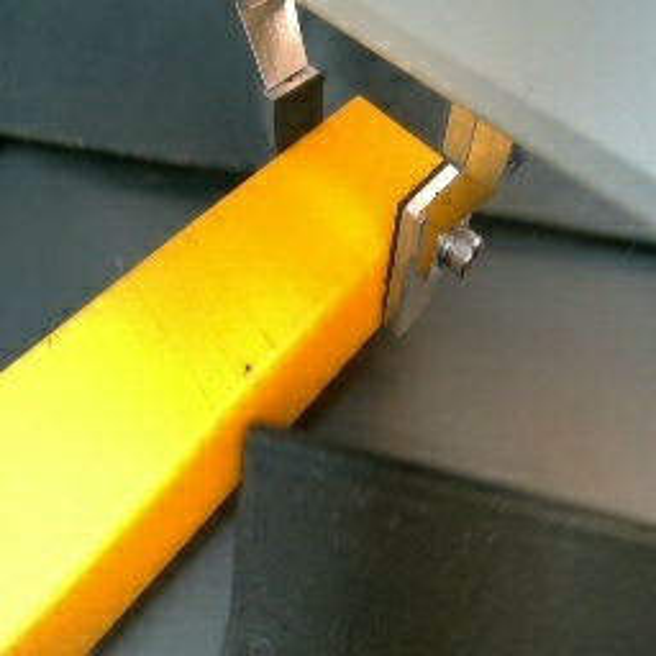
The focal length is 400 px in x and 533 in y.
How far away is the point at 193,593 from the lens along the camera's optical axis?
0.117 m

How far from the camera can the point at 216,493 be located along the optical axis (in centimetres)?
11.0

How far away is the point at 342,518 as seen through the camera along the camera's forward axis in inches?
3.89

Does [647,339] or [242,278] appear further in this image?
[647,339]

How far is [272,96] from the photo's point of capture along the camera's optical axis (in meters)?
0.134

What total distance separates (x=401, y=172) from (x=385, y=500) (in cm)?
8.2

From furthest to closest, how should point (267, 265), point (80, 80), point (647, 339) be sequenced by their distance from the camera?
1. point (80, 80)
2. point (647, 339)
3. point (267, 265)

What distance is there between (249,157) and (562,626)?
187 mm

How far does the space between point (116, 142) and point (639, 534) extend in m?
0.250

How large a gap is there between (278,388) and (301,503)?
0.024m

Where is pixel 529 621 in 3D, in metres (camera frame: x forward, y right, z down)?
(0.094, 0.049, 0.051)

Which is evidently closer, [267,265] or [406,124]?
[267,265]

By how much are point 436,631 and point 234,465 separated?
6.0 cm

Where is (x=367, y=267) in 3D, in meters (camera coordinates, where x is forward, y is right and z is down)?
(0.120, 0.014, -0.014)

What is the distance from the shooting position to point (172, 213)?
206 mm

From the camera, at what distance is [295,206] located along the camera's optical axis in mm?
129

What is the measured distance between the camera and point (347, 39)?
19.6cm

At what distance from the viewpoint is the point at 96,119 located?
0.721 feet

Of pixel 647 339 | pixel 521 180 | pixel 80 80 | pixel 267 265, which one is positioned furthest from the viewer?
pixel 80 80

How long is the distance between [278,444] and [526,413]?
3.87 inches

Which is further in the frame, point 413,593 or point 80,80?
point 80,80

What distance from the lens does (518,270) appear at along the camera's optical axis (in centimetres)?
18.5

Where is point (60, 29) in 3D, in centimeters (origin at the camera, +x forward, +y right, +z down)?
(22.0, -14.4, -12.5)
